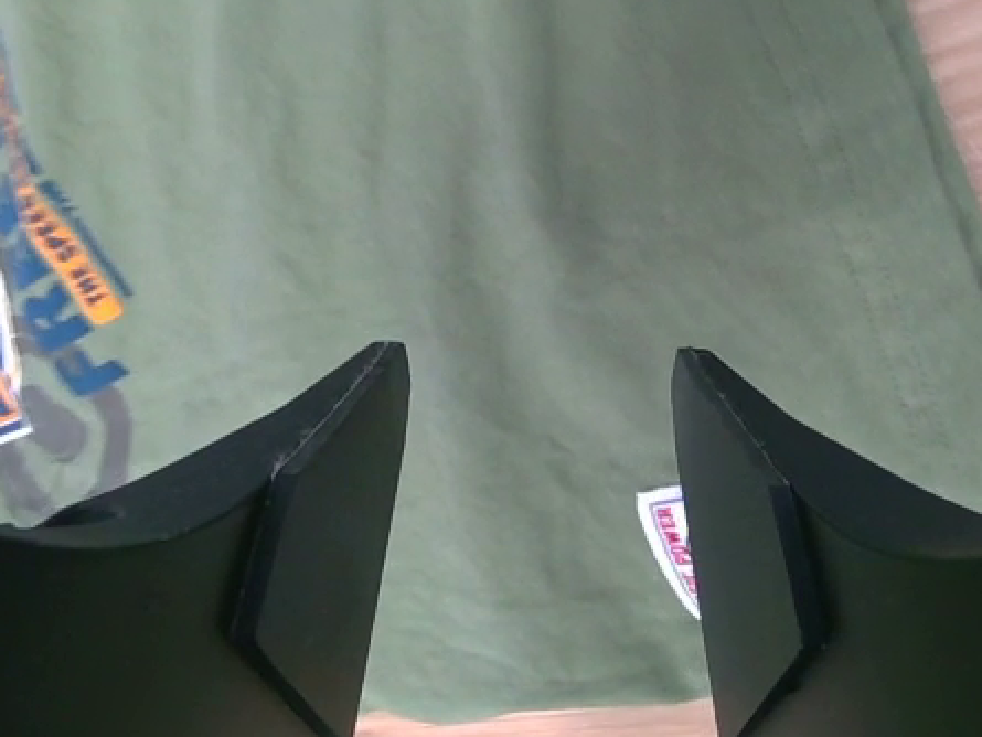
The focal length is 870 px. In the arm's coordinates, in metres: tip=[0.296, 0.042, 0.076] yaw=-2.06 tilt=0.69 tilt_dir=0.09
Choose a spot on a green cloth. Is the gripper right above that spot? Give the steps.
Green cloth: pixel (495, 51)
Spot straight below the gripper: (650, 263)
Error right in the picture ≈ -0.039 m
Error up in the picture ≈ 0.048 m
Picture right, in the arm's axes = (cos(yaw), sin(yaw)) = (cos(-2.06), sin(-2.06)) = (-0.470, -0.883)
Picture up, in the arm's axes = (-sin(yaw), cos(yaw)) = (0.883, -0.470)
Move = error right × picture right + error up × picture up = -0.039 × (-0.470, -0.883) + 0.048 × (0.883, -0.470) = (0.061, 0.012) m
New position = tip + move = (0.296, 0.042) + (0.061, 0.012) = (0.357, 0.054) m
Distance to move = √(0.061² + 0.012²) = 0.062 m
Lined up (within 0.02 m)? 0.062 ≥ 0.02, so no
